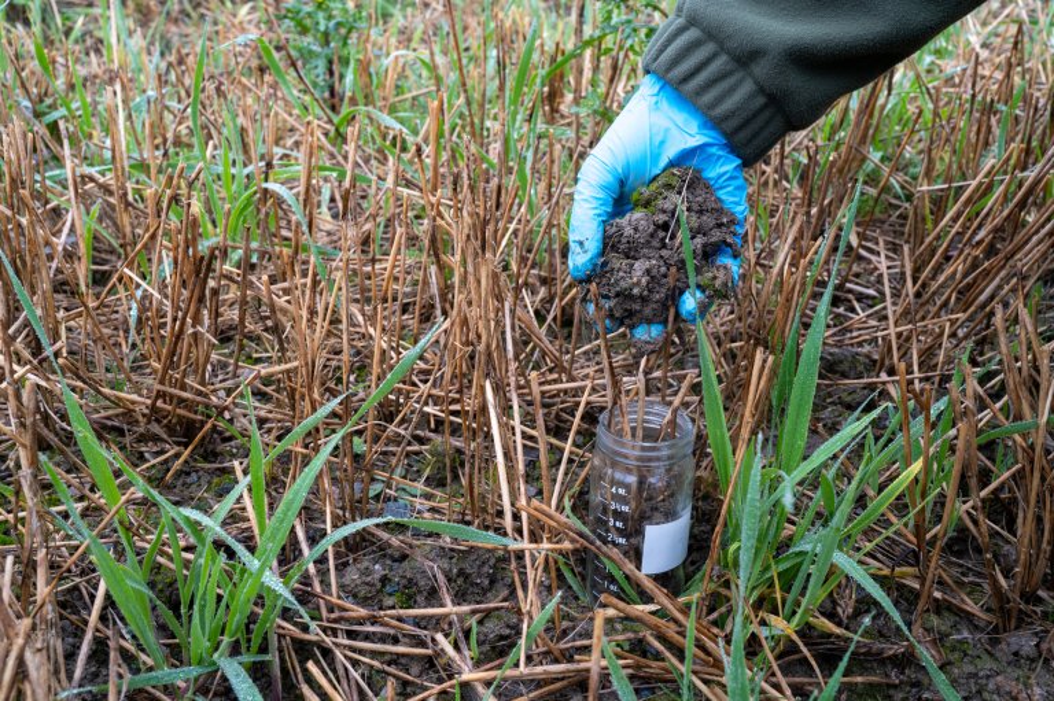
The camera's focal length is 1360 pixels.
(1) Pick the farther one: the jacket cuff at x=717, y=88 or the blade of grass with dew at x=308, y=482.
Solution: jacket cuff
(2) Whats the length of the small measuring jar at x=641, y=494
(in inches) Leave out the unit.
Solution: 3.9
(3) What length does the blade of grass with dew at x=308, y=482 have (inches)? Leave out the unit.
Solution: 6.5
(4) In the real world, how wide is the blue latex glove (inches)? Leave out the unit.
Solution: 3.9
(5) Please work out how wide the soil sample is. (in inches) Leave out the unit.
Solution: 2.9
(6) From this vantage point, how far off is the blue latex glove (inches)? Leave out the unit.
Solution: 32.7
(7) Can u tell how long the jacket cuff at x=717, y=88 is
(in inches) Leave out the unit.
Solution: 3.8
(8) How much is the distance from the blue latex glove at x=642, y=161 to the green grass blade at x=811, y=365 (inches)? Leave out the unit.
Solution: 8.6
